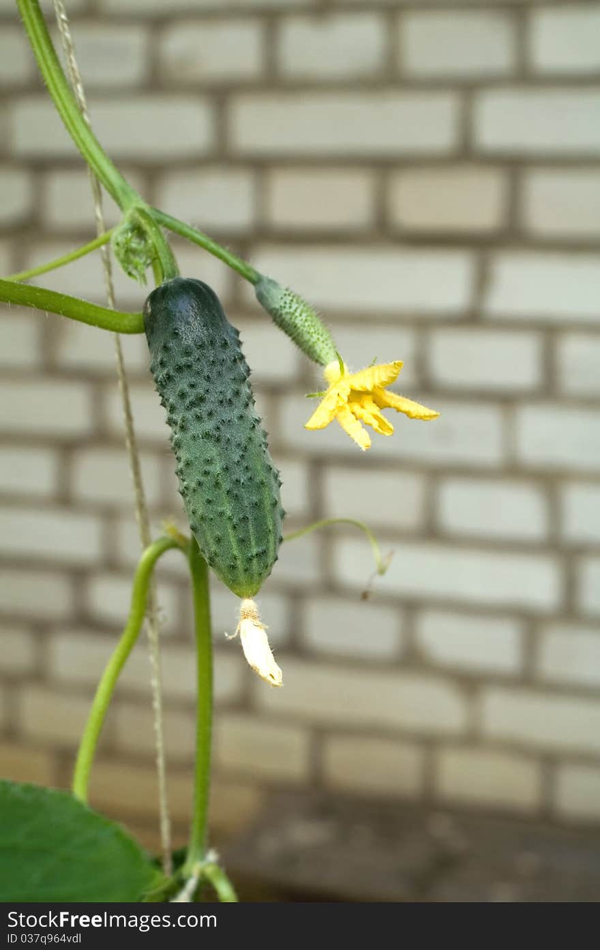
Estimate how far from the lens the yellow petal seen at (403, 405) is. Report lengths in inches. 23.2
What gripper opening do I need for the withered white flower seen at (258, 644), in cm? 0.9
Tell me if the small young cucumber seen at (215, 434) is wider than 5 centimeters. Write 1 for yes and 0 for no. 0
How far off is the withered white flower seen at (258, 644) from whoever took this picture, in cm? 55.6
